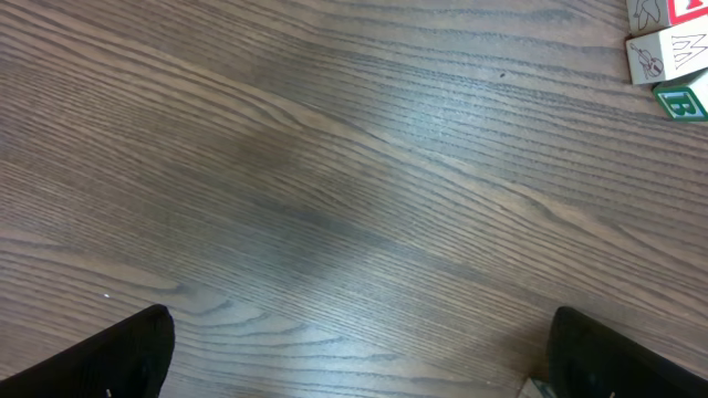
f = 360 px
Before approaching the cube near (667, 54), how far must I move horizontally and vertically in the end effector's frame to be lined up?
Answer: 7.5 inches to the right; 2.2 inches up
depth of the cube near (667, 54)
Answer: 8.6 inches
